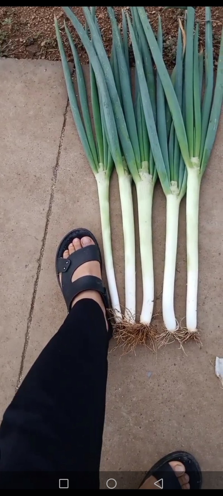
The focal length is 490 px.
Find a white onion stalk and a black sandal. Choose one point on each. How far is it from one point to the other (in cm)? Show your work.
White onion stalk: at (191, 246), depth ≈ 111.8 cm
Black sandal: at (76, 263), depth ≈ 115.8 cm
Gap in the image plane ≈ 26.8 cm
Depth gap = 115.8 − 111.8 = 4.0 cm
Distance = √(gap in the image plane² + depth gap²) = √(26.8² + 4.0²) = 27.1 cm
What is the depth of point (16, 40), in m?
1.294
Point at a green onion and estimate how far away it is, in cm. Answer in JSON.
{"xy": [165, 161], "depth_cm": 110.9}
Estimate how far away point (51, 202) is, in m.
1.230
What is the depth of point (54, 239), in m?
1.216
